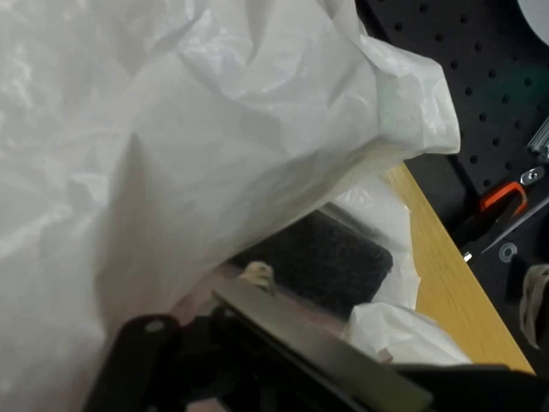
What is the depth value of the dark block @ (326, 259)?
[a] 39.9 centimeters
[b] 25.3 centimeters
b
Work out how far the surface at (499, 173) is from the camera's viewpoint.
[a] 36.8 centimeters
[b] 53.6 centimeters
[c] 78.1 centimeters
a
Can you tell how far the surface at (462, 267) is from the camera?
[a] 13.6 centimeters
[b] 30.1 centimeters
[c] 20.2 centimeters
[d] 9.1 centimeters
b
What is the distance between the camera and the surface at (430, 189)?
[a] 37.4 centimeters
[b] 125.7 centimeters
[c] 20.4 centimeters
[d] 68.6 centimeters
a
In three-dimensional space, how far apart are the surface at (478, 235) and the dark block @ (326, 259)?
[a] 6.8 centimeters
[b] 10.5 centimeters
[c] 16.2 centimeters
c
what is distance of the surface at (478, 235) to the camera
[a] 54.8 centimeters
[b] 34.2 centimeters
b
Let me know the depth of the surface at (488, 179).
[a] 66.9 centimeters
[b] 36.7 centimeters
b
